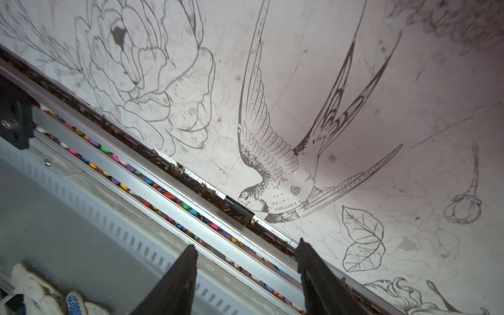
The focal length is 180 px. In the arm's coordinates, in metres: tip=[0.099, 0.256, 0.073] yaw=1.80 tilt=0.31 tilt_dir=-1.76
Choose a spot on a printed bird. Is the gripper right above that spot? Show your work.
Printed bird: pixel (287, 196)
Spot straight below the gripper: (266, 188)
Gap right in the picture ≈ 0.019 m
Gap up in the picture ≈ -0.004 m
Picture right, in the arm's axes = (cos(yaw), sin(yaw)) = (cos(1.80), sin(1.80)) = (-0.227, 0.974)
Picture up, in the arm's axes = (-sin(yaw), cos(yaw)) = (-0.974, -0.227)
Move = gap right × picture right + gap up × picture up = 0.019 × (-0.227, 0.974) + (-0.004) × (-0.974, -0.227) = (0.000, 0.019) m
Goal = tip + move = (0.099, 0.256) + (0.000, 0.019) = (0.099, 0.275) m
Distance to move = √(0.000² + 0.019²) = 0.019 m
Lined up (within 0.02 m)? 0.019 < 0.02, so yes
